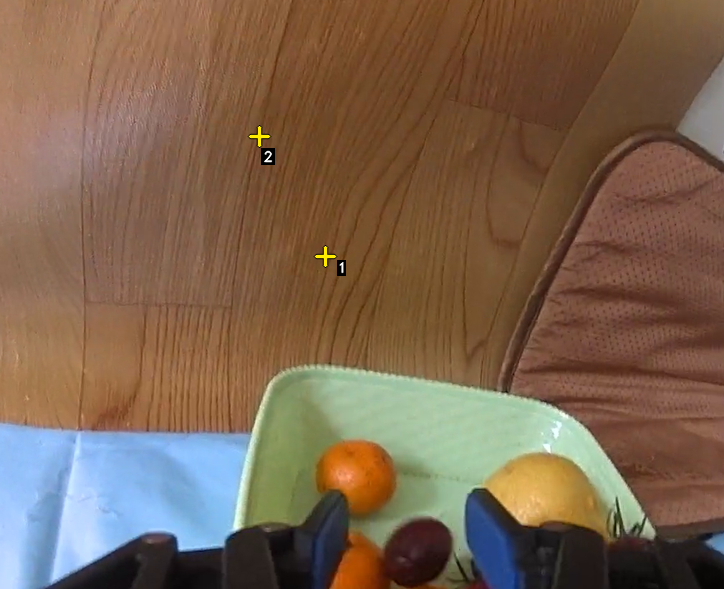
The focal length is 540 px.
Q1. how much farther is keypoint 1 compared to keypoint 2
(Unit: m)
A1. 0.051 m

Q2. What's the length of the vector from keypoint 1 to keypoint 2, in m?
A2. 0.083 m

